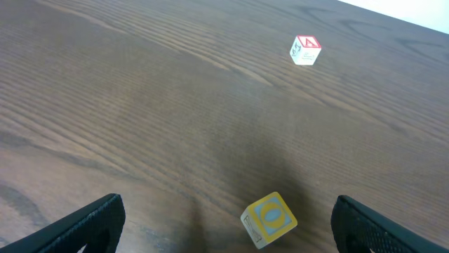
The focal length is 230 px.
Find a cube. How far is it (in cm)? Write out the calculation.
Location: (269, 220)
Endpoints: (257, 201), (278, 236)
Size in pixels = √((278 − 257)² + (236 − 201)²) = 41 px
Physical size ≈ 2.9 cm
Depth = focal length × physical size ÷ size in pixels = 230 × 2.9 ÷ 41 = 16.3 cm
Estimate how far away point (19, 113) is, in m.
0.228
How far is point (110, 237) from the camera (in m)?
0.086
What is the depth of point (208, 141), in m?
0.240
